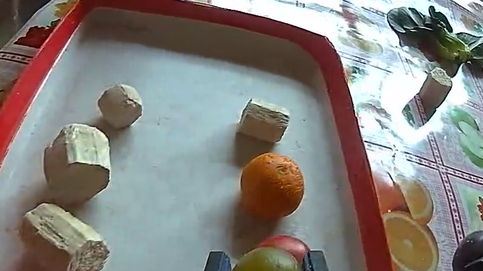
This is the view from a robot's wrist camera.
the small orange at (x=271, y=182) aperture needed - 3 centimetres.
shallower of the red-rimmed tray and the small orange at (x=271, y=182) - The small orange.
